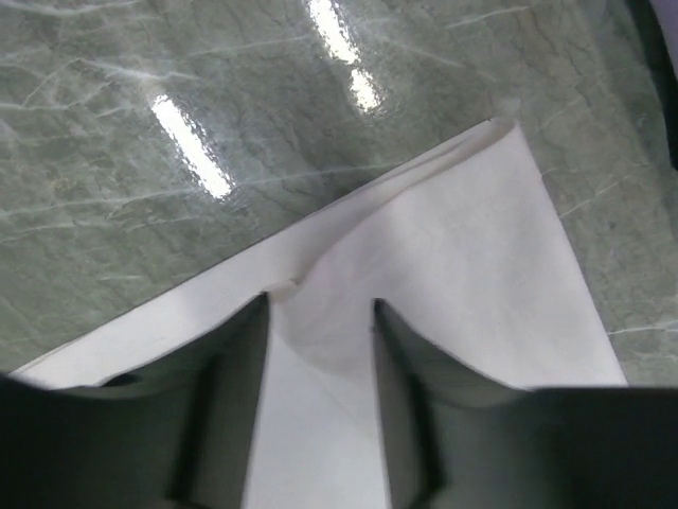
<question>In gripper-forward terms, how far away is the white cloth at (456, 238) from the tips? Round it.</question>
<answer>Around 2 in</answer>
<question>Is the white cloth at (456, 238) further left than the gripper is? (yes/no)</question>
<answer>No</answer>
